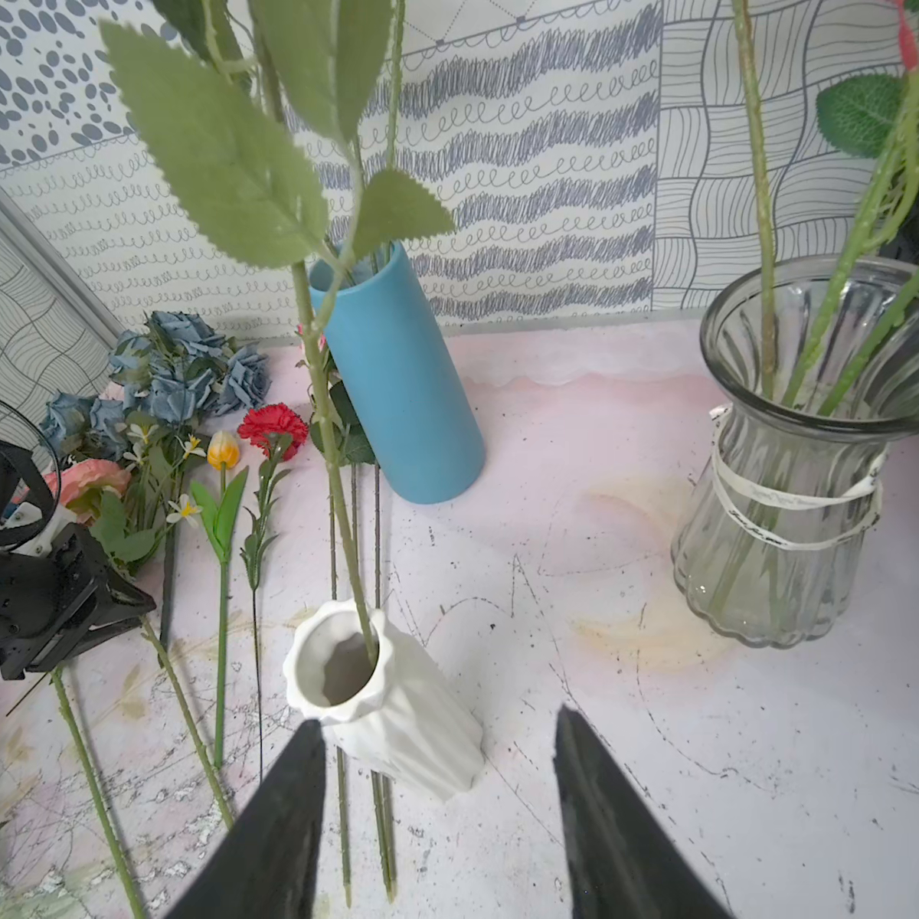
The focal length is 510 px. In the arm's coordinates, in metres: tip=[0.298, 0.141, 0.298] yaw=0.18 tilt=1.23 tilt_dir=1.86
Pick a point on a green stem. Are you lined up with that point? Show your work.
Green stem: at (112, 840)
Spot straight below the gripper: (570, 893)
Gap right in the image ≈ -0.330 m
Gap up in the image ≈ 0.032 m
Image right, in the arm's axes = (cos(yaw), sin(yaw)) = (cos(0.18), sin(0.18)) = (0.984, 0.179)
Image up, in the arm's axes = (-sin(yaw), cos(yaw)) = (-0.179, 0.984)
Move = gap right · image right + gap up · image up = -0.330 · (0.984, 0.179) + 0.032 · (-0.179, 0.984) = (-0.330, -0.028) m
Target = tip + move = (0.298, 0.141) + (-0.330, -0.028) = (-0.032, 0.113) m
Distance to move = √((-0.330)² + (-0.028)²) = 0.331 m
Lined up (within 0.02 m)? 0.331 ≥ 0.02, so no
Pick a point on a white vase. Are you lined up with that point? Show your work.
White vase: at (403, 725)
Spot straight below the gripper: (570, 893)
Gap right in the image ≈ -0.056 m
Gap up in the image ≈ 0.047 m
Image right, in the arm's axes = (cos(yaw), sin(yaw)) = (cos(0.18), sin(0.18)) = (0.984, 0.179)
Image up, in the arm's axes = (-sin(yaw), cos(yaw)) = (-0.179, 0.984)
Move = gap right · image right + gap up · image up = -0.056 · (0.984, 0.179) + 0.047 · (-0.179, 0.984) = (-0.064, 0.036) m
Target = tip + move = (0.298, 0.141) + (-0.064, 0.036) = (0.234, 0.177) m
Distance to move = √((-0.064)² + 0.036²) = 0.073 m
Lined up (within 0.02 m)? 0.073 ≥ 0.02, so no
